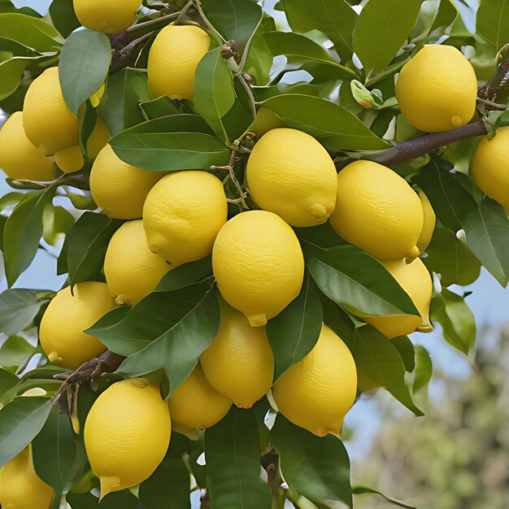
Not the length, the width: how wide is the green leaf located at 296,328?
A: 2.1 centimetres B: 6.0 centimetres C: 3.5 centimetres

C

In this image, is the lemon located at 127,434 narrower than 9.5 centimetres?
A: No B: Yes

B

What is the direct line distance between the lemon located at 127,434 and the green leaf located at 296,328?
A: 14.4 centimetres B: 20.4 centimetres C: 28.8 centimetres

A

